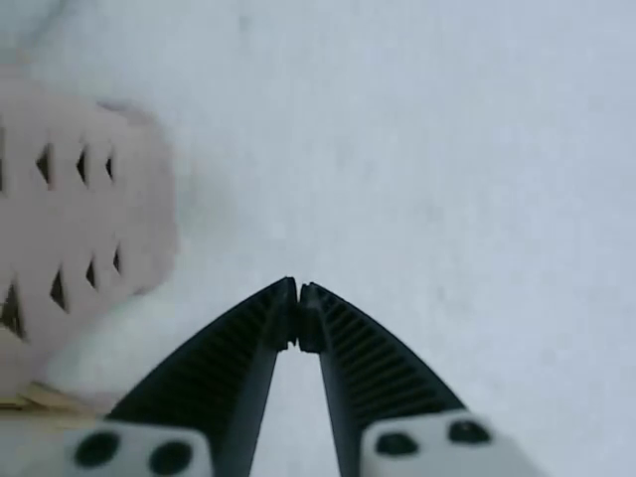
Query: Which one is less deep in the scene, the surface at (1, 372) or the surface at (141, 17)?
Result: surface at (1, 372)
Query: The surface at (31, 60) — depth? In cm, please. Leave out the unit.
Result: 17.5
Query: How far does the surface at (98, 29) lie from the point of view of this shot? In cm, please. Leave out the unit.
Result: 17.4
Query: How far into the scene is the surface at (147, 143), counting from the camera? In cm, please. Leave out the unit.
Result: 16.6
